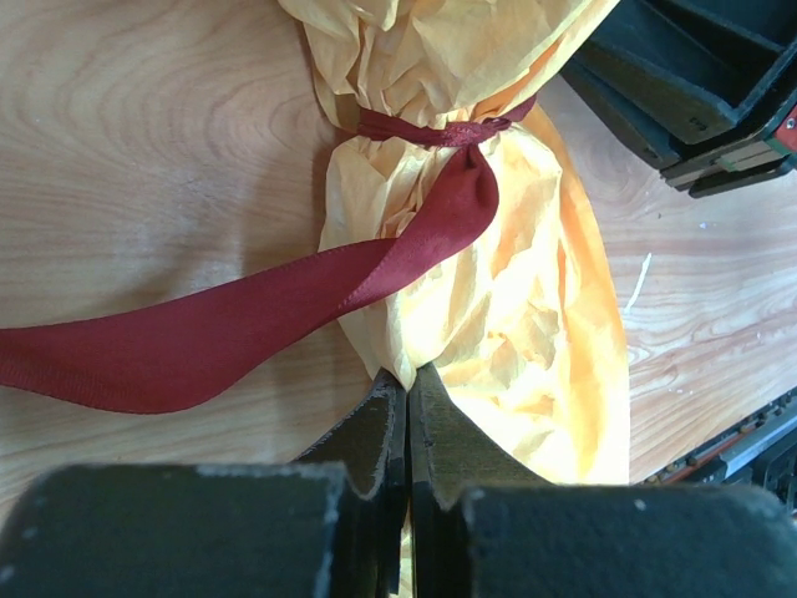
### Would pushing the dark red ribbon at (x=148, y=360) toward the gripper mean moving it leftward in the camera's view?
no

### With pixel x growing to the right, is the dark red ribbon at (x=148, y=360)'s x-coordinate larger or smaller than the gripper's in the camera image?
smaller

